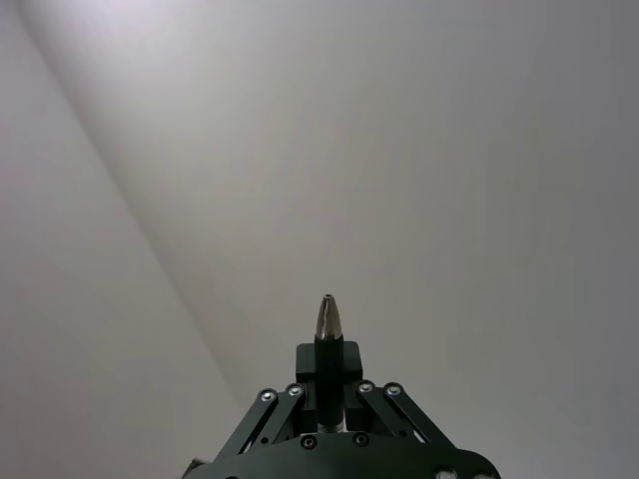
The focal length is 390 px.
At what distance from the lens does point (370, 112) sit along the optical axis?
12.89 inches

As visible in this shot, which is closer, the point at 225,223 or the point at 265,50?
the point at 265,50

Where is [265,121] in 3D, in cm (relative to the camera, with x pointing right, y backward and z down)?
(-5.3, -40.2, -12.2)

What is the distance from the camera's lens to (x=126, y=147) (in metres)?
0.639

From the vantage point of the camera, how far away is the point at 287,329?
0.574m

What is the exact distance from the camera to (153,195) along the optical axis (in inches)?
25.88

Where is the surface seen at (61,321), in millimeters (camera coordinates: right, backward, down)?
(-419, -640, 135)

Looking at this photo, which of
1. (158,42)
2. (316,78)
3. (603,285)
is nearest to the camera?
(603,285)

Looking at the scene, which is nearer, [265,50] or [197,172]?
[265,50]

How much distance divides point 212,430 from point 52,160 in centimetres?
58.8

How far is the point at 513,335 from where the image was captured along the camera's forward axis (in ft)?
1.080

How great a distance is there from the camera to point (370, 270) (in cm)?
40.3

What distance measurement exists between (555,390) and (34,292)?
71.5cm

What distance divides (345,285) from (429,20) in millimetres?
269

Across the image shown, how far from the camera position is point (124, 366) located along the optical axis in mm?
695

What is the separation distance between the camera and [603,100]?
0.228 m

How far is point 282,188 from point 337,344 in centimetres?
30.7

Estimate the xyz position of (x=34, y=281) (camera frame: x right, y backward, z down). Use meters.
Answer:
(-0.451, -0.623, 0.067)

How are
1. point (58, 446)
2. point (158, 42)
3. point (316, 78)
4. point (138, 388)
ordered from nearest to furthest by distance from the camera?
1. point (316, 78)
2. point (158, 42)
3. point (58, 446)
4. point (138, 388)

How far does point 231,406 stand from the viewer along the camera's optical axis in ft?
2.699

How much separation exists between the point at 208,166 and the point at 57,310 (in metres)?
0.378

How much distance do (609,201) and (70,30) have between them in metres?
0.706
